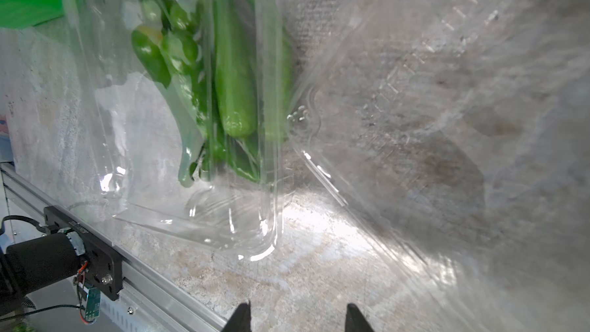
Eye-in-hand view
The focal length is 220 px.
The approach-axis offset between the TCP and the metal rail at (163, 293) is 12.2 centimeters.
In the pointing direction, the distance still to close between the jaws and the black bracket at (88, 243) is 18.0 centimeters.
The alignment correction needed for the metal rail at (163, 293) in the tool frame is 16.7 centimeters left and 13.5 centimeters down.
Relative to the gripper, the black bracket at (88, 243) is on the left.
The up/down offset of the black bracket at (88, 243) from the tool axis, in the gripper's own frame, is 11.3 centimeters down.
